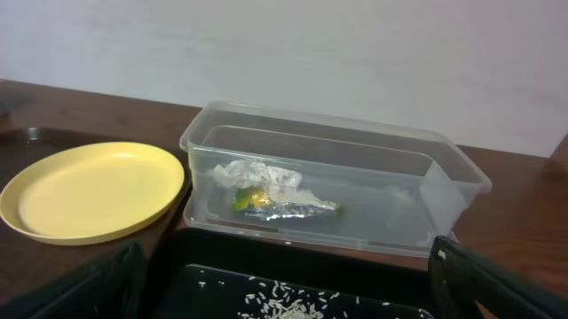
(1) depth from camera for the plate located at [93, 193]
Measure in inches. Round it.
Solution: Roughly 14 inches
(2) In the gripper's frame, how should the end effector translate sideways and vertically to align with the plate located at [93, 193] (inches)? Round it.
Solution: Left by 9 inches, then down by 4 inches
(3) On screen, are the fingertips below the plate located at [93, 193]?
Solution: Yes
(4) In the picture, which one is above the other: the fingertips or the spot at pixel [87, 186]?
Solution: The spot at pixel [87, 186]
